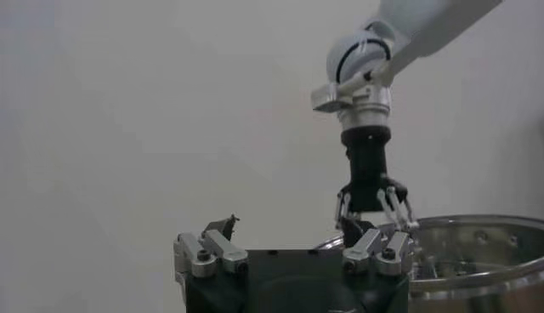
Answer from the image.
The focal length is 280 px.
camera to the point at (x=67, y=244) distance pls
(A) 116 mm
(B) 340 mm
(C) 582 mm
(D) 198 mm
(C) 582 mm
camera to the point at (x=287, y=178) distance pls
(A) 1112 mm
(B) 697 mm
(B) 697 mm
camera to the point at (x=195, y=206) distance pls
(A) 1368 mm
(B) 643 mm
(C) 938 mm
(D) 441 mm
(B) 643 mm
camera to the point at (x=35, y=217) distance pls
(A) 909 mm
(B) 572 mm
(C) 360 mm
(B) 572 mm
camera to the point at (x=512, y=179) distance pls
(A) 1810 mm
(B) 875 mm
(B) 875 mm
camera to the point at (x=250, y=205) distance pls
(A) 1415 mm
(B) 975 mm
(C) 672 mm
(C) 672 mm
